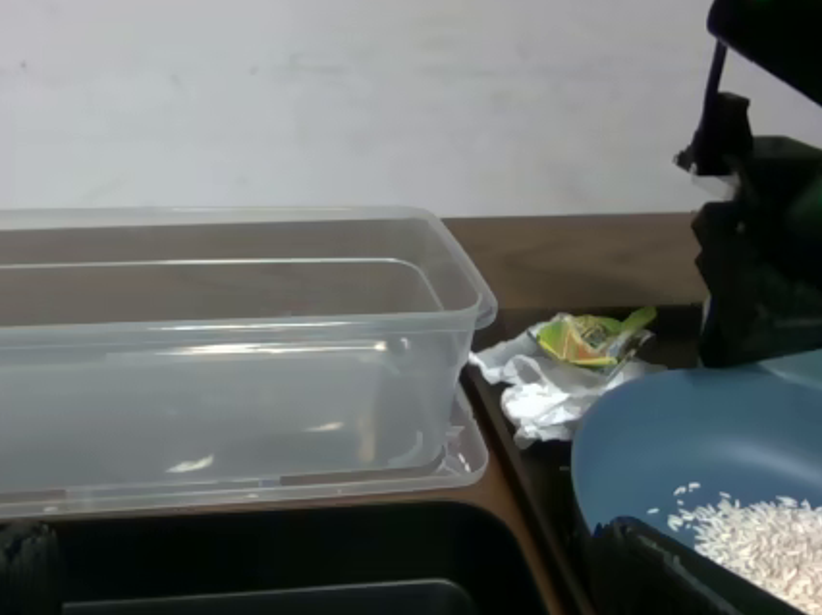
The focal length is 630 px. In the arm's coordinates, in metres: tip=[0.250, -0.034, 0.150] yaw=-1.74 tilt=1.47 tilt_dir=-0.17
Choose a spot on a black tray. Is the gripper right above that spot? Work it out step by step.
Black tray: pixel (361, 588)
Where the gripper would land: below the picture
Offset right in the picture: about 0.023 m
Offset up in the picture: about 0.108 m
Picture right, in the arm's axes = (cos(yaw), sin(yaw)) = (cos(-1.74), sin(-1.74)) = (-0.168, -0.986)
Picture up, in the arm's axes = (-sin(yaw), cos(yaw)) = (0.986, -0.168)
Move = offset right * picture right + offset up * picture up = 0.023 * (-0.168, -0.986) + 0.108 * (0.986, -0.168) = (0.103, -0.041) m
Target = tip + move = (0.250, -0.034) + (0.103, -0.041) = (0.353, -0.075) m
Length of the move = sqrt(0.103^2 + (-0.041)^2) = 0.111 m
Lined up (within 0.02 m)? 0.111 >= 0.02, so no
